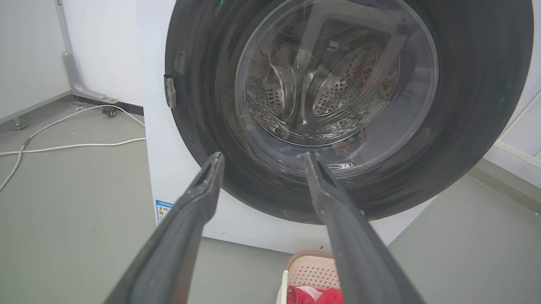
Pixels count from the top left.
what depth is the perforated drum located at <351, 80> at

Close to 37.1 cm.

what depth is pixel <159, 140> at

Close to 40.4 cm.

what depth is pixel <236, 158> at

Close to 38.6 cm.

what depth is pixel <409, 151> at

Close to 34.7 cm.

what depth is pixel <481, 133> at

Close to 29.5 cm.

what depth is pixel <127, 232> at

Close to 57.2 cm.

